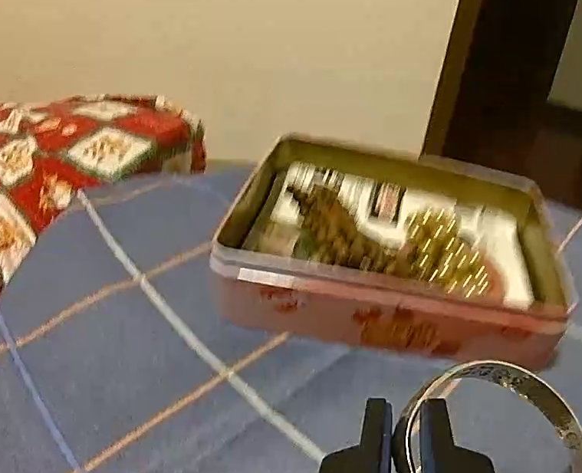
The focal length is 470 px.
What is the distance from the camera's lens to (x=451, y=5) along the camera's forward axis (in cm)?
119.5

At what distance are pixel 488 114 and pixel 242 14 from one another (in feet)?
6.548

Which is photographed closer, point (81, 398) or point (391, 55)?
point (81, 398)

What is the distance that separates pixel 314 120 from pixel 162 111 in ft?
3.004

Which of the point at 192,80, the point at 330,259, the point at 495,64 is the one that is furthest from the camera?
the point at 495,64

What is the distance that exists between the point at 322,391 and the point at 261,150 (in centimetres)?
135.8

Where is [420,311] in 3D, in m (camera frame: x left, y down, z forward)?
(-0.065, 0.038, 0.230)

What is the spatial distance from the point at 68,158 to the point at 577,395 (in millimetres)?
471

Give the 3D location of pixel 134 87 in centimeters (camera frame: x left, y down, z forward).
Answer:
(52.9, -48.9, 144.1)

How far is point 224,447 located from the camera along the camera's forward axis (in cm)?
19.9

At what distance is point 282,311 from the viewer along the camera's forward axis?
0.823 feet

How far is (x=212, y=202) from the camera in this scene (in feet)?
1.180

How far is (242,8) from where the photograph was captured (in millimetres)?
1278

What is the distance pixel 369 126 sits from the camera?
1.446 meters

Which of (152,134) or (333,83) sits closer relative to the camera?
(152,134)

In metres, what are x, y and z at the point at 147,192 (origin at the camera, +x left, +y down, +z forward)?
(0.115, -0.036, 0.363)

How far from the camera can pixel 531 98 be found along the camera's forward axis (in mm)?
2802

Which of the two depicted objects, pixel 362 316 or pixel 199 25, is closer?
pixel 362 316

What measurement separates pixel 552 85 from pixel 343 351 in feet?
10.545

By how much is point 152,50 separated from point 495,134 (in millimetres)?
1786

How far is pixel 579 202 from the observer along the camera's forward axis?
5.804ft

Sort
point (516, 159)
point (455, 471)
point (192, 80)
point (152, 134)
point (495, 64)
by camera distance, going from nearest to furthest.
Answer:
point (455, 471)
point (152, 134)
point (192, 80)
point (516, 159)
point (495, 64)

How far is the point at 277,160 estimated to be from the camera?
14.14 inches
